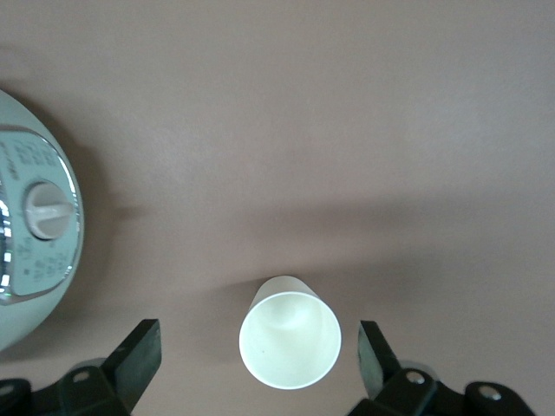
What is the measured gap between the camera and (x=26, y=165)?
223 mm

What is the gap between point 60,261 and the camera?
0.253m

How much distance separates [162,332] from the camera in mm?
329

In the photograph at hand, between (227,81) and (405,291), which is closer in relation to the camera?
(227,81)

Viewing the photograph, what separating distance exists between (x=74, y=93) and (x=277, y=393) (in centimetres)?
35.1

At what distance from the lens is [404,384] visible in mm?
102

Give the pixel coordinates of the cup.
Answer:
(290,339)

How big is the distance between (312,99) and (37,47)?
0.254 meters

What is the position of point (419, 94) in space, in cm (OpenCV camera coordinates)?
(13.5, -11.3, 32.4)

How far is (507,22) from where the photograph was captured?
12.73 inches

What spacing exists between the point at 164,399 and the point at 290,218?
0.726 feet

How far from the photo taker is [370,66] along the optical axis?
0.320 m

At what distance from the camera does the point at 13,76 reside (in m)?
0.303

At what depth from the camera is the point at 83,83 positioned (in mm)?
307

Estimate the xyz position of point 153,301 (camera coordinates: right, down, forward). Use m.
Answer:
(-0.124, 0.087, 0.326)

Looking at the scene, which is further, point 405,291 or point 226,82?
point 405,291

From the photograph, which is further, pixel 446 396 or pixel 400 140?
pixel 400 140

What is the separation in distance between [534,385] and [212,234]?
372mm
